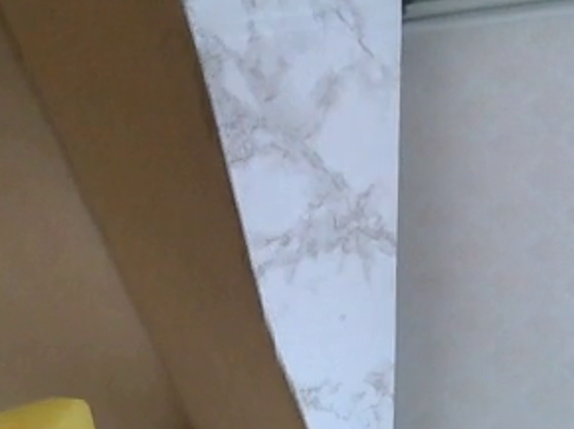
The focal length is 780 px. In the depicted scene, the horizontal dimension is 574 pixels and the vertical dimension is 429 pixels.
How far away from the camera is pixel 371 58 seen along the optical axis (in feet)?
2.139

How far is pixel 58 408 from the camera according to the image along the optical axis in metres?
0.088

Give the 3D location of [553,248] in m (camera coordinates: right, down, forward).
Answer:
(0.238, 0.030, 0.679)

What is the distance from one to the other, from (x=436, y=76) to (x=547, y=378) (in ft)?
0.997

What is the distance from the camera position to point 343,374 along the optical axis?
601 millimetres

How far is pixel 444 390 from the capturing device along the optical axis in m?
0.714

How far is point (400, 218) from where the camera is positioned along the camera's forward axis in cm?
75.1

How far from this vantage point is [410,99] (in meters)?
0.762

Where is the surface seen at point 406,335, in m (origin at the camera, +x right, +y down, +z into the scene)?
(0.115, 0.115, 0.737)

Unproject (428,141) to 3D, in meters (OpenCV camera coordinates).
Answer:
(0.138, -0.071, 0.748)

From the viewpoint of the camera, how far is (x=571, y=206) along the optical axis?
26.57 inches

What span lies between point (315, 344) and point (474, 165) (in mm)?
263

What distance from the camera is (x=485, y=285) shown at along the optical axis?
705 millimetres

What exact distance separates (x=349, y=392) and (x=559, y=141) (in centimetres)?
29.6

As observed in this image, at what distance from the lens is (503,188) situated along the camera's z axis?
0.706 m
